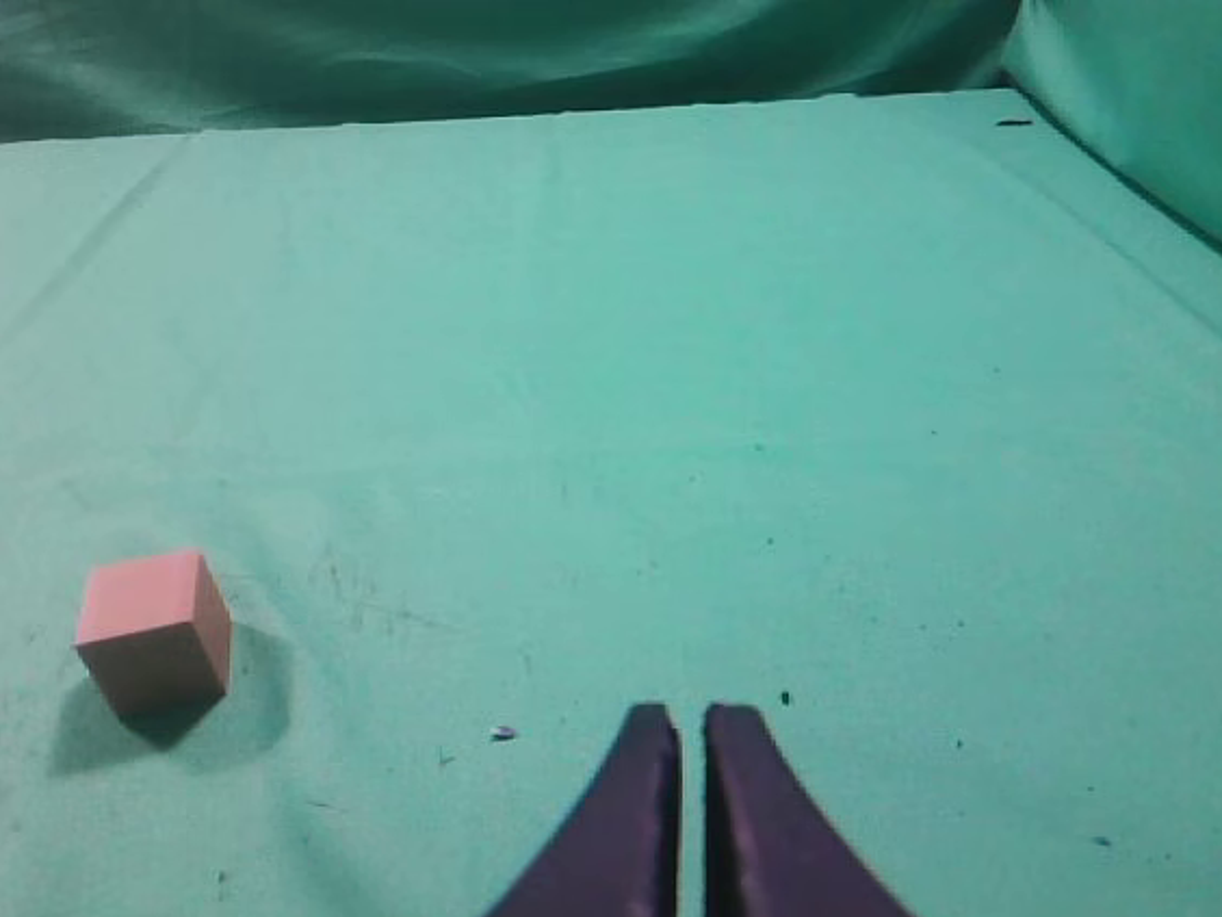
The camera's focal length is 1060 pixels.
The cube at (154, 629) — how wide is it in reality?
It measures about 4.1 cm.
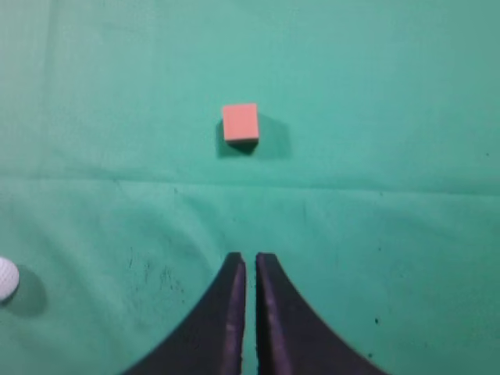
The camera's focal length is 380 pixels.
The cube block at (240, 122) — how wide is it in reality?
It measures about 3.0 cm.
